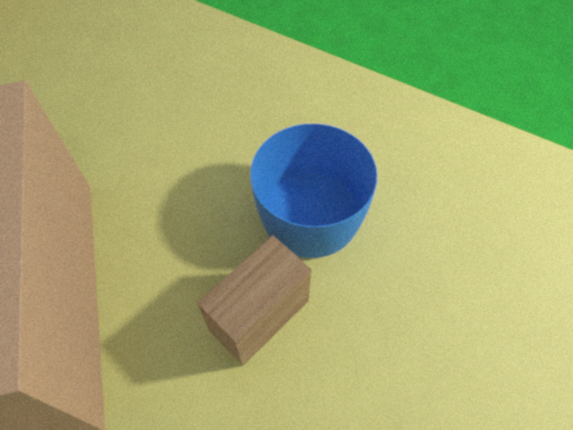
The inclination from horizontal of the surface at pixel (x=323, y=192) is 0°.
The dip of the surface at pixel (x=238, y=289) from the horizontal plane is 0°.
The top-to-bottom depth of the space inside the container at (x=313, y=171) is 74mm.
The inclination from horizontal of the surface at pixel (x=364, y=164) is 87°.
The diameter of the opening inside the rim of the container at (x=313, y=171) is 117mm.
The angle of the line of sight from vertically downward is 31°.
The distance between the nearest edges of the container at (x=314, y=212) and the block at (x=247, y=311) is 16mm.
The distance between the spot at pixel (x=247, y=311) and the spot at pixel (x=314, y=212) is 164mm.
